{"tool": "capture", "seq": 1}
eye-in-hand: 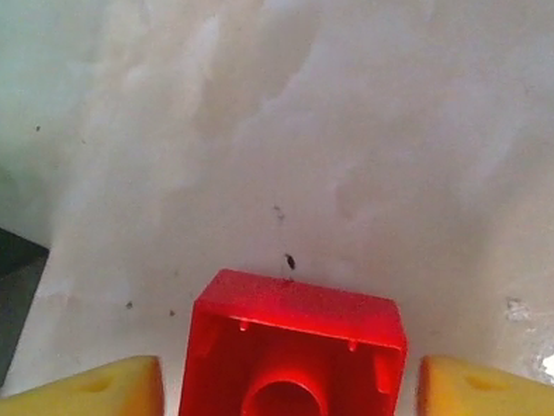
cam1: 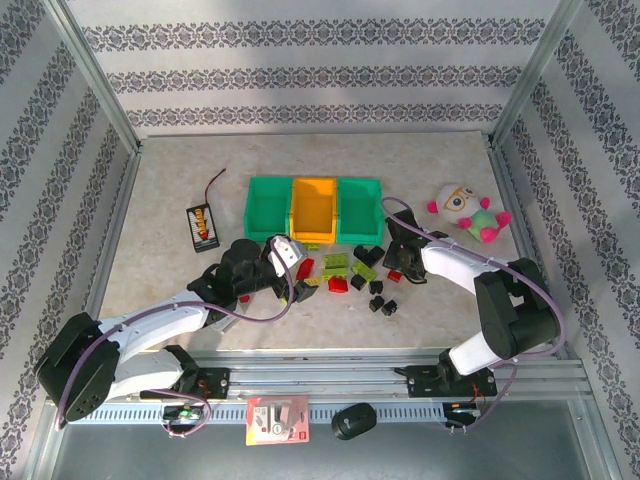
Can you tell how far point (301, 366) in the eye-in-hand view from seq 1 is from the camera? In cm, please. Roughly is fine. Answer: 9 cm
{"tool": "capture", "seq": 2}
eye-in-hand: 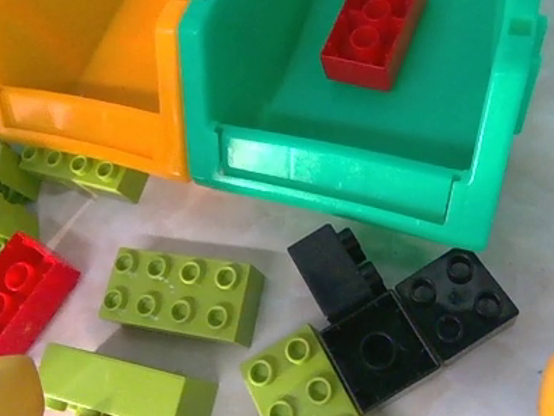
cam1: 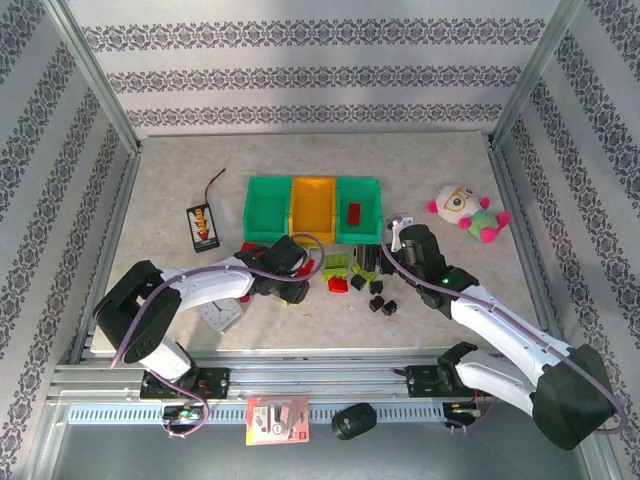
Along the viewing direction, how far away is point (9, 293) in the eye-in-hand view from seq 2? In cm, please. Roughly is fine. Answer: 26 cm
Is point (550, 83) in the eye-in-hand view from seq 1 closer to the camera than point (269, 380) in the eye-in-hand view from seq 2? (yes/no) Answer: Yes
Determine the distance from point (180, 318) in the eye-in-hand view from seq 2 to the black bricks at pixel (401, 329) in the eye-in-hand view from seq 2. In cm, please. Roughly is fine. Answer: 9 cm
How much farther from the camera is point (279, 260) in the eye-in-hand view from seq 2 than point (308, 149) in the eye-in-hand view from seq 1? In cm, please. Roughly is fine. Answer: 14 cm
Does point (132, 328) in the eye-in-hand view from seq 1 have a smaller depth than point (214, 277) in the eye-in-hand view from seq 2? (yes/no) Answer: Yes
